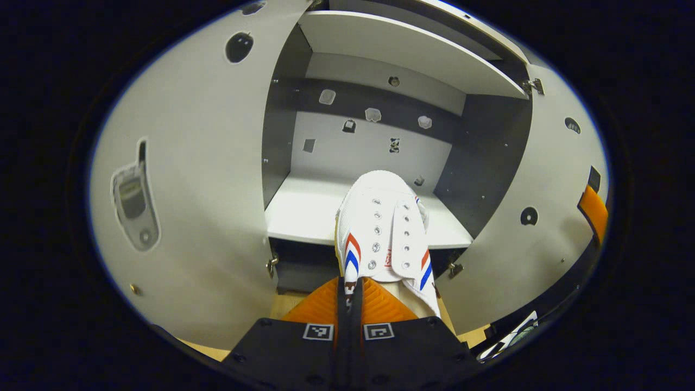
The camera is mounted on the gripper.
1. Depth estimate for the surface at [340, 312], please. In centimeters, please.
about 7.3 centimeters
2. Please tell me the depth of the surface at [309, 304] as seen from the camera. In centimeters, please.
about 7.9 centimeters
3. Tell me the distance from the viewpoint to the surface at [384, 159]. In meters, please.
about 0.430 meters
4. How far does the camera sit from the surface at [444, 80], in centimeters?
about 28.8 centimeters
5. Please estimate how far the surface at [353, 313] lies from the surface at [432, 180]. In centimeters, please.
about 50.5 centimeters
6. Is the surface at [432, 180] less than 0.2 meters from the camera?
no
